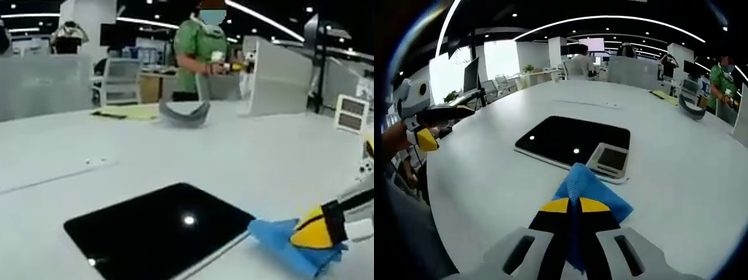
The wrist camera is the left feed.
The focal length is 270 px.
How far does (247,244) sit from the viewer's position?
12.38 inches

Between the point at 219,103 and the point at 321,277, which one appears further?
the point at 219,103

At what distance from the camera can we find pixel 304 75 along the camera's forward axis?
5.021ft

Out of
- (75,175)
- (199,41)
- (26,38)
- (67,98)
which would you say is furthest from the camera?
(26,38)

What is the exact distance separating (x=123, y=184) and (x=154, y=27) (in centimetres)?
617.5

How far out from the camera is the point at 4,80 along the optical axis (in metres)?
0.887

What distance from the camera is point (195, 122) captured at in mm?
892

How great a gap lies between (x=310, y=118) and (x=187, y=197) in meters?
1.376

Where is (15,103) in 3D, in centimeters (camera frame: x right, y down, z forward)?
(-70.2, -17.6, 92.9)

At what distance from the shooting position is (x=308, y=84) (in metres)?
1.602

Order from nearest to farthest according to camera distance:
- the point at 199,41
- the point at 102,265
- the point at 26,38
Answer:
the point at 102,265 < the point at 199,41 < the point at 26,38

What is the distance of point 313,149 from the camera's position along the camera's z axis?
0.804m

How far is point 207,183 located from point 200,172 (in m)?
0.052

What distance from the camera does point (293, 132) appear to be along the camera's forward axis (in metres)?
1.036

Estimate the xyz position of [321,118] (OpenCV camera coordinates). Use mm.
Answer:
(908, -171, 1628)

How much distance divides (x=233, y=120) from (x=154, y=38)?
18.103 ft

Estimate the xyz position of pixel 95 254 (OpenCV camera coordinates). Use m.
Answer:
(-0.100, 0.123, 0.259)

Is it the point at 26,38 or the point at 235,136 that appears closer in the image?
the point at 235,136

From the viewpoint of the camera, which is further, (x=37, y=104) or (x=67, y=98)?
(x=67, y=98)

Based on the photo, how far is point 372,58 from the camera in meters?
4.404

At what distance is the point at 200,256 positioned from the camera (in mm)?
277

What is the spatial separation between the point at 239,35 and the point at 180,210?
641.5 cm

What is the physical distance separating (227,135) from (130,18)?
5906mm
